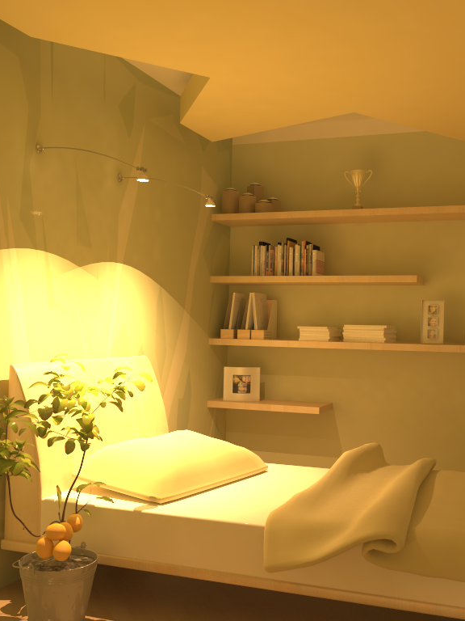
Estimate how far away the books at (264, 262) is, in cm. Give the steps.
Edges: (264, 245), (263, 275)
Actual span ≈ 19.2 cm
Span in pixels = sqrt((264 - 263)^2 + (275 - 245)^2) = 30 px
Focal length ≈ 720 px
Distance from the camera = focal length * actual span / span in pixels = 720 * 19.2 / 30 = 460.8 cm
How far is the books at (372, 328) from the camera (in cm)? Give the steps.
Edges: (343, 328), (396, 328)
Actual span ≈ 32.6 cm
Span in pixels = 396 - 343 = 53 px
Distance from the camera = focal length * actual span / span in pixels = 720 * 32.6 / 53 = 442.9 cm
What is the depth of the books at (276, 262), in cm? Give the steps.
Edges: (277, 245), (276, 275)
Actual span ≈ 19.2 cm
Span in pixels = sqrt((277 - 276)^2 + (275 - 245)^2) = 30 px
Distance from the camera = focal length * actual span / span in pixels = 720 * 19.2 / 30 = 460.8 cm
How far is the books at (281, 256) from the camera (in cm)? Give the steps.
Edges: (281, 242), (280, 275)
Actual span ≈ 21.3 cm
Span in pixels = sqrt((281 - 280)^2 + (275 - 242)^2) = 33 px
Distance from the camera = focal length * actual span / span in pixels = 720 * 21.3 / 33 = 464.7 cm
